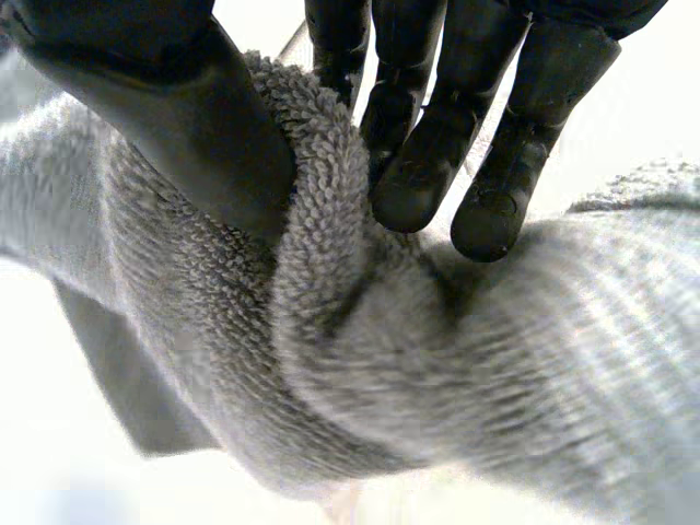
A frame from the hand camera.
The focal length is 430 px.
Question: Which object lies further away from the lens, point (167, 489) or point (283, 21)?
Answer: Point (283, 21).

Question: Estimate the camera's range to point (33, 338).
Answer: 541 mm.

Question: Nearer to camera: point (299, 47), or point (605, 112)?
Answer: Point (605, 112).

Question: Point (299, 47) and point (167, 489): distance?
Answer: 792 mm.

